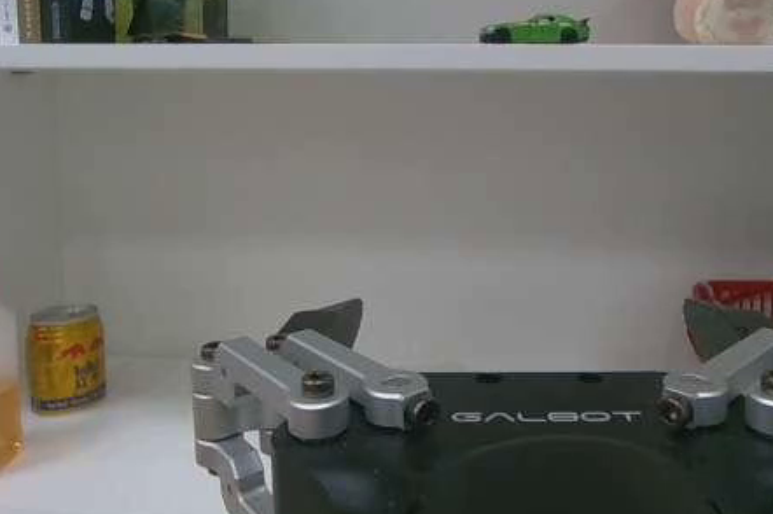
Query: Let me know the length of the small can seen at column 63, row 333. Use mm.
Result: Maybe 97 millimeters.
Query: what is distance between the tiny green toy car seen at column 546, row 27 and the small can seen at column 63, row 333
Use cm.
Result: It's about 53.7 centimeters.
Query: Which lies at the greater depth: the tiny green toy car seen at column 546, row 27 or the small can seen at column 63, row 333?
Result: the small can
